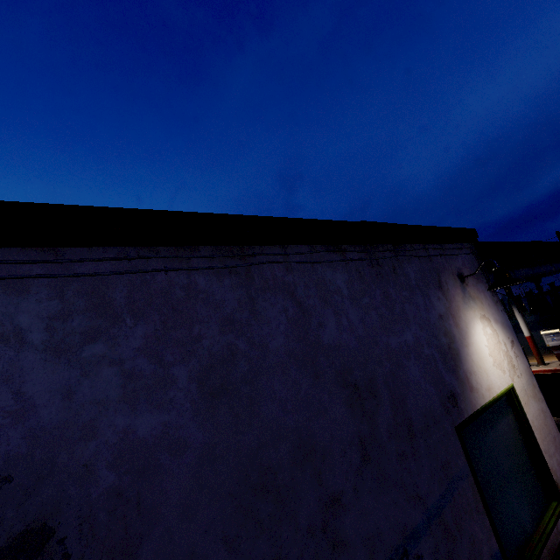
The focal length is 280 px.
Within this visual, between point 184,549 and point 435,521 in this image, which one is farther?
point 435,521

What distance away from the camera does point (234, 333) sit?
2.18 metres

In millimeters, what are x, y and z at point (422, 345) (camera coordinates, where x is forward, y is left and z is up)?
(3342, -1697, -778)

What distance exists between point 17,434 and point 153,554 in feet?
3.17

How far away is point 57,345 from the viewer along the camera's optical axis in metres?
1.61

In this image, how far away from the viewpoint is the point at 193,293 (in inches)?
83.7

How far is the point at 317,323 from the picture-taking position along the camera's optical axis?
2639 mm

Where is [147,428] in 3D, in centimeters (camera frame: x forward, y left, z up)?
(170, 80, -90)

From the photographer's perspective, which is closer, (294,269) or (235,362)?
(235,362)

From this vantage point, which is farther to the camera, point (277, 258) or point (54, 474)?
point (277, 258)

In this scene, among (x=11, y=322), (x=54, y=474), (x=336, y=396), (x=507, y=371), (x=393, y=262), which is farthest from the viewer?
(x=507, y=371)

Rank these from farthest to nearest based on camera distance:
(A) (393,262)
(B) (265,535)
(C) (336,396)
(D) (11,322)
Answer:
(A) (393,262) > (C) (336,396) > (B) (265,535) > (D) (11,322)

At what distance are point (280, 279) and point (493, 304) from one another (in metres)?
4.17

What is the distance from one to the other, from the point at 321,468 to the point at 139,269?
2034mm

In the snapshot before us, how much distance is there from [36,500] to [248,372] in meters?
1.28

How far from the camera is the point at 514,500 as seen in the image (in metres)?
3.34

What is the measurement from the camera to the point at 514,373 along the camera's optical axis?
4.27 m

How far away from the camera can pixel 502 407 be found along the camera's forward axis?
12.7 feet

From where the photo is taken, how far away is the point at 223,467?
6.03 ft

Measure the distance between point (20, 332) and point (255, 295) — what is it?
59.2 inches

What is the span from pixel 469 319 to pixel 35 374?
191 inches

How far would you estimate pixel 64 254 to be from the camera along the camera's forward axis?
5.84 ft

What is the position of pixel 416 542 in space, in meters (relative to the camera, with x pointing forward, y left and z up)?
(2.39, -1.16, -2.25)
